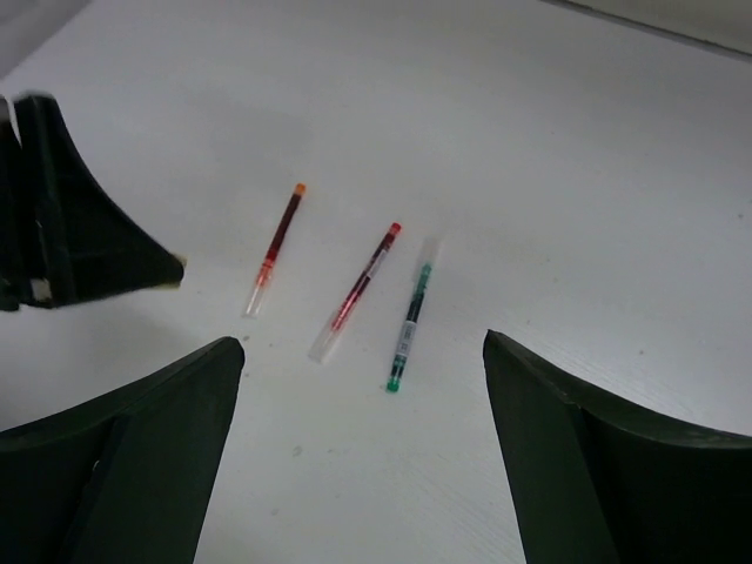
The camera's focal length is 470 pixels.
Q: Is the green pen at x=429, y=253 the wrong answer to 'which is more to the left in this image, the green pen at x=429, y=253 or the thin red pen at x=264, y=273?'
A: yes
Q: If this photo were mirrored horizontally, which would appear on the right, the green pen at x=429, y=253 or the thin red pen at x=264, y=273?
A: the thin red pen
